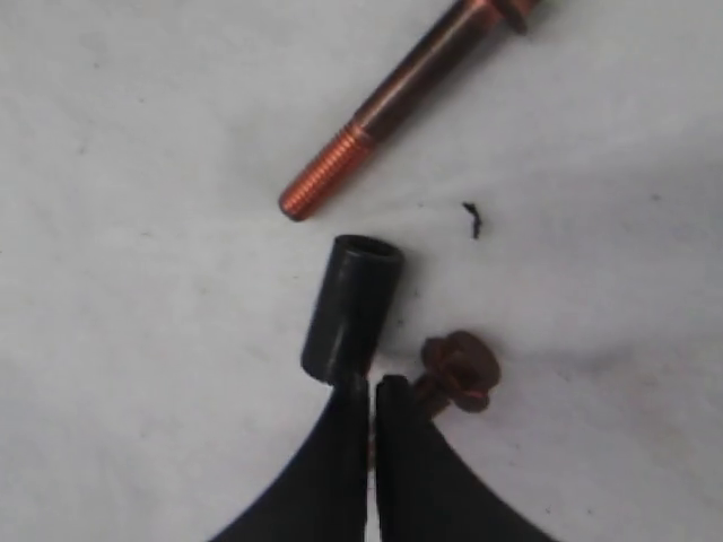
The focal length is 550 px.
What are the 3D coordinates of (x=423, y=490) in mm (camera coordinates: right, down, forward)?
(7, 32, 72)

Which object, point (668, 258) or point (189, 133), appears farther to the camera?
point (189, 133)

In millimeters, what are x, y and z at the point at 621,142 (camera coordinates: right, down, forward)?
(56, -23, 123)

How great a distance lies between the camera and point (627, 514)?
138mm

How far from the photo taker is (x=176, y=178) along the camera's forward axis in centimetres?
15.2

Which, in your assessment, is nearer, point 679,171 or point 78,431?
point 679,171

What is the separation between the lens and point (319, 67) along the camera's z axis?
137 mm

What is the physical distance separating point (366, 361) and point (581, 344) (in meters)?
0.051

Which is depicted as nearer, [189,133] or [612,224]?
[612,224]

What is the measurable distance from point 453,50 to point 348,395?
0.073 m

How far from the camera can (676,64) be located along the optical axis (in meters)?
0.118

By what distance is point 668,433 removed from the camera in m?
0.132

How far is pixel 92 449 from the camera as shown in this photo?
0.175 meters

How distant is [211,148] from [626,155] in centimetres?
10.2

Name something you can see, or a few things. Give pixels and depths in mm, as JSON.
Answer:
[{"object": "loose sleeve", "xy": [351, 306], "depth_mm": 130}]

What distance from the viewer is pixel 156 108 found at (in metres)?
0.150

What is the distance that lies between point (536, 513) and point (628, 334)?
0.053 metres

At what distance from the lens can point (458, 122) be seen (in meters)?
0.131
